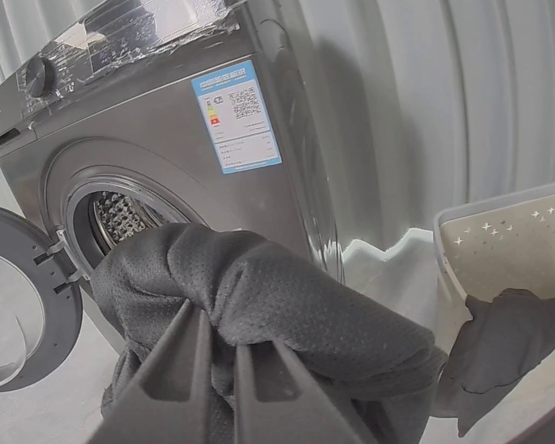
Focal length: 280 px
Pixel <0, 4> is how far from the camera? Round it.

Approx. 56 cm

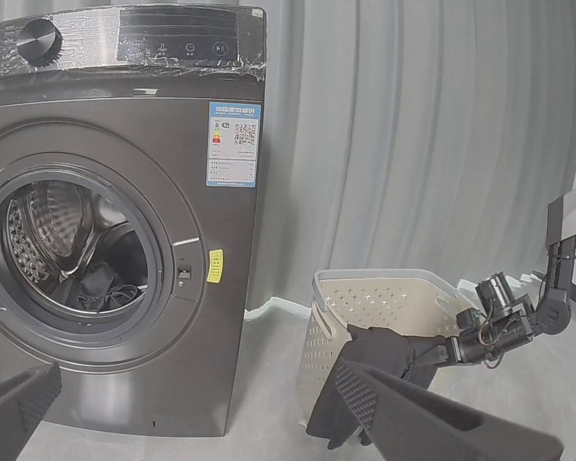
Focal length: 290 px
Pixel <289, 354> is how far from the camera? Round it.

Approx. 94 cm

